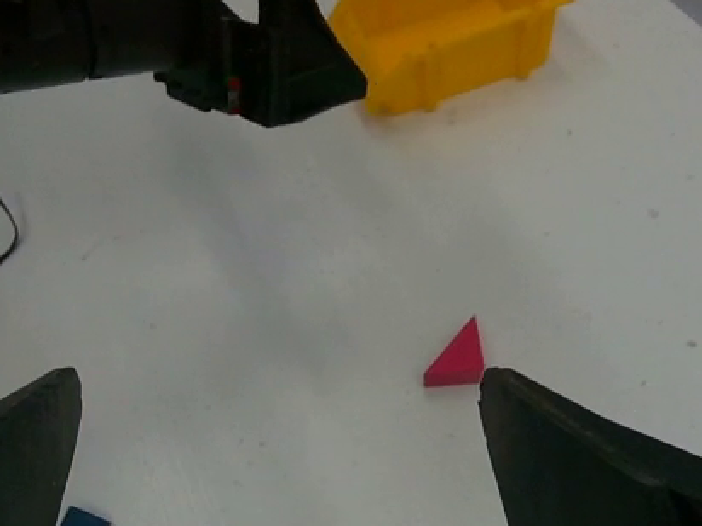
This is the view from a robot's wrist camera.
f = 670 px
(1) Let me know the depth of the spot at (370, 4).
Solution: 0.656 meters
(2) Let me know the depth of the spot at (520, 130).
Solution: 0.577 meters
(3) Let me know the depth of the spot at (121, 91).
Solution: 0.642 meters
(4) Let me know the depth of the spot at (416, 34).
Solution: 0.627 meters
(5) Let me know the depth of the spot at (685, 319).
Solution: 0.487 meters
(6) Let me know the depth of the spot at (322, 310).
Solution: 0.512 meters
